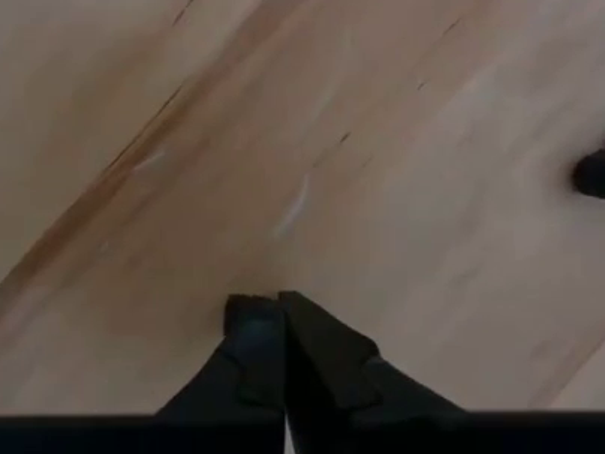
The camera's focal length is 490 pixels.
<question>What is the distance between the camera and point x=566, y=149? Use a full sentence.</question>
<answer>Point x=566, y=149 lies at roughly 0.130 meters from the camera.</answer>
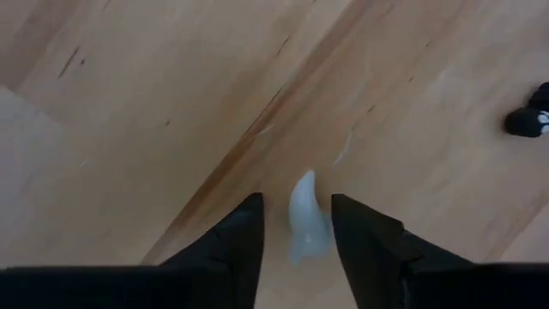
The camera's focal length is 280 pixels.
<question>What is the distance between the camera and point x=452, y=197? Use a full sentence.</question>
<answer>Point x=452, y=197 lies at roughly 0.117 meters from the camera.</answer>
